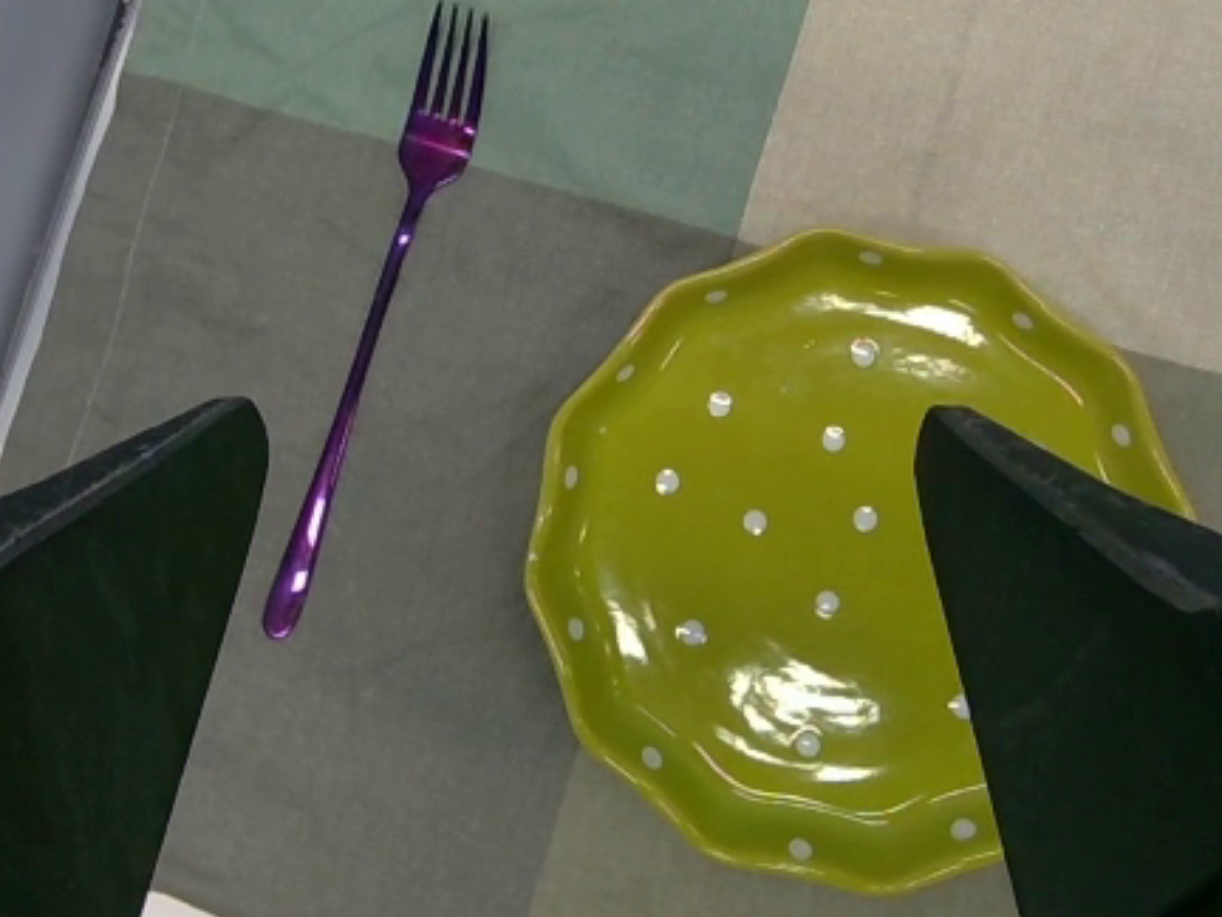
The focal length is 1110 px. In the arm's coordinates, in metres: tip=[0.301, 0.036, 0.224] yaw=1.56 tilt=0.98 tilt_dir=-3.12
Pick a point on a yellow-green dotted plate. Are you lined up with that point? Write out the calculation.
Yellow-green dotted plate: pixel (855, 547)
Where the gripper would land if lowered straight down: (650, 415)
Gap right in the image ≈ 0.062 m
Gap up in the image ≈ -0.040 m
Image right, in the arm's axes = (cos(yaw), sin(yaw)) = (cos(1.56), sin(1.56)) = (0.011, 1.000)
Image up, in the arm's axes = (-sin(yaw), cos(yaw)) = (-1.000, 0.011)
Move = gap right · image right + gap up · image up = 0.062 · (0.011, 1.000) + (-0.040) · (-1.000, 0.011) = (0.041, 0.062) m
Goal = tip + move = (0.301, 0.036) + (0.041, 0.062) = (0.342, 0.098) m
Length of the move = √(0.041² + 0.062²) = 0.074 m
Lined up (within 0.02 m)? 0.074 ≥ 0.02, so no
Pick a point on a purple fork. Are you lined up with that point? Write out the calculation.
Purple fork: pixel (366, 355)
Where the gripper would land if lowered straight down: (650, 415)
Gap right in the image ≈ -0.092 m
Gap up in the image ≈ 0.019 m
Image right, in the arm's axes = (cos(yaw), sin(yaw)) = (cos(1.56), sin(1.56)) = (0.011, 1.000)
Image up, in the arm's axes = (-sin(yaw), cos(yaw)) = (-1.000, 0.011)
Move = gap right · image right + gap up · image up = -0.092 · (0.011, 1.000) + 0.019 · (-1.000, 0.011) = (-0.020, -0.092) m
Goal = tip + move = (0.301, 0.036) + (-0.020, -0.092) = (0.281, -0.056) m
Length of the move = √((-0.020)² + (-0.092)²) = 0.094 m
Lined up (within 0.02 m)? 0.094 ≥ 0.02, so no
